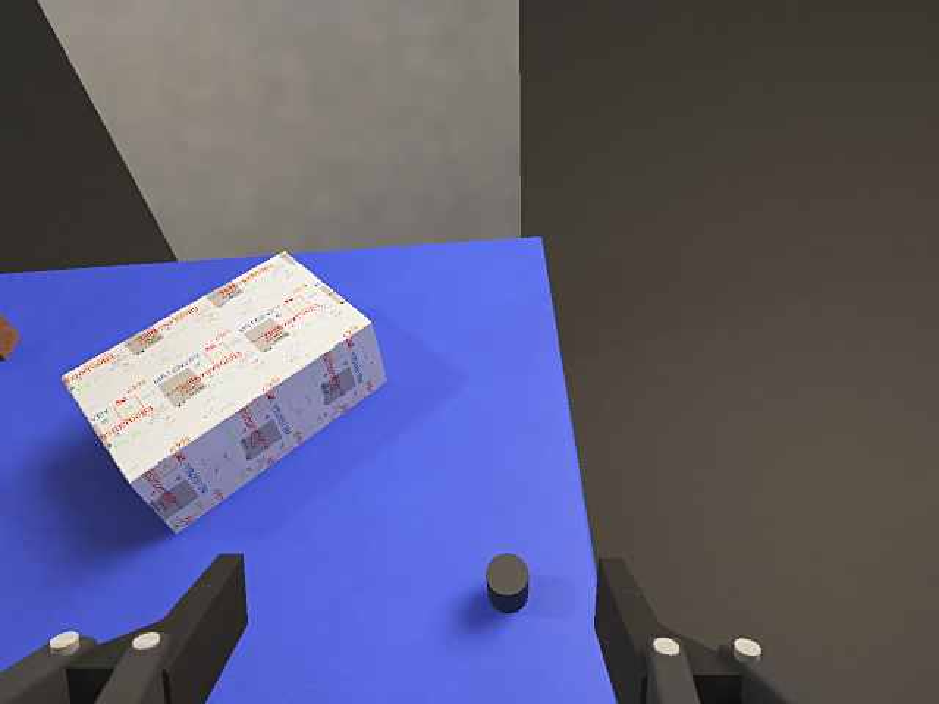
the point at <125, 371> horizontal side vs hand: left
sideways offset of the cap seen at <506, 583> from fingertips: 3 cm right
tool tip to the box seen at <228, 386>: 23 cm
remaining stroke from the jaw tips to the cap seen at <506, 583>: 13 cm
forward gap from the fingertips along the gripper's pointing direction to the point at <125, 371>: 21 cm
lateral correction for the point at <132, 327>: 24 cm left
